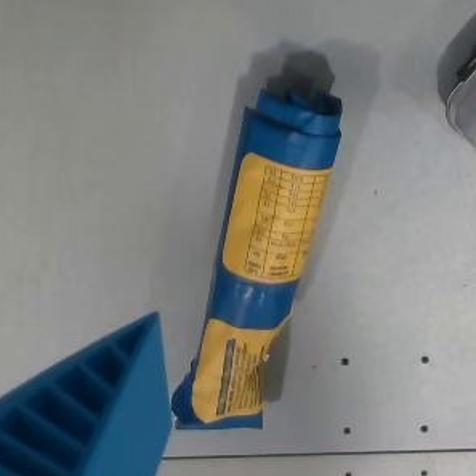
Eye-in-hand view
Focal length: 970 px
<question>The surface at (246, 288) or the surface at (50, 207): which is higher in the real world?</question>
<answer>the surface at (246, 288)</answer>
